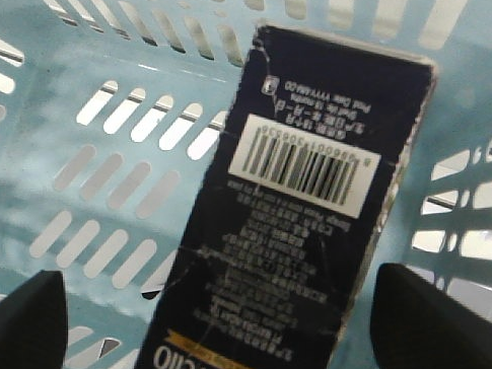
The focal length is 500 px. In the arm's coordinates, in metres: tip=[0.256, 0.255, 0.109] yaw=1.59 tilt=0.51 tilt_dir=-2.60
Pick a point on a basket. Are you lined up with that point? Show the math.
Basket: at (15, 155)
Where the gripper would land: (217, 307)
Gap right in the image: about -0.168 m
Gap up in the image: about 0.057 m
Image right, in the arm's axes = (cos(yaw), sin(yaw)) = (cos(1.59), sin(1.59)) = (-0.019, 1.000)
Image up, in the arm's axes = (-sin(yaw), cos(yaw)) = (-1.000, -0.019)
Move = gap right * image right + gap up * image up = -0.168 * (-0.019, 1.000) + 0.057 * (-1.000, -0.019) = (-0.054, -0.169) m
Target = tip + move = (0.256, 0.255) + (-0.054, -0.169) = (0.202, 0.086) m
Length of the move = sqrt((-0.054)^2 + (-0.169)^2) = 0.177 m
Lined up (within 0.02 m)? 0.177 >= 0.02, so no
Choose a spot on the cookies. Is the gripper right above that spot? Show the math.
Cookies: at (298, 246)
Where the gripper would land: (217, 307)
Gap right in the image: about 0.019 m
Gap up in the image: about 0.016 m
Image right, in the arm's axes = (cos(yaw), sin(yaw)) = (cos(1.59), sin(1.59)) = (-0.019, 1.000)
Image up, in the arm's axes = (-sin(yaw), cos(yaw)) = (-1.000, -0.019)
Move = gap right * image right + gap up * image up = 0.019 * (-0.019, 1.000) + 0.016 * (-1.000, -0.019) = (-0.016, 0.019) m
Target = tip + move = (0.256, 0.255) + (-0.016, 0.019) = (0.240, 0.274) m
Length of the move = sqrt((-0.016)^2 + 0.019^2) = 0.025 m
Lined up (within 0.02 m)? 0.025 >= 0.02, so no
